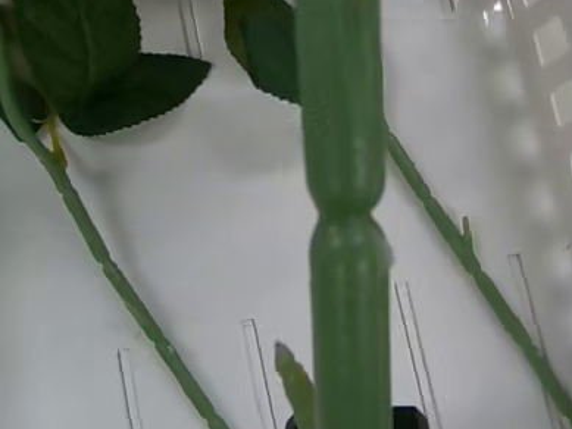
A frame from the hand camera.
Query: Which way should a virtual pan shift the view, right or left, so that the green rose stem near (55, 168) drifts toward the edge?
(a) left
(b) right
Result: (b)
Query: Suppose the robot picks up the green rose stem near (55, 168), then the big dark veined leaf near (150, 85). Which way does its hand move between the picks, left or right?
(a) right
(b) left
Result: (a)
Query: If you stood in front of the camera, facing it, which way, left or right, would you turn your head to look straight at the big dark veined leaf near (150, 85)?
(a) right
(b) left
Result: (a)
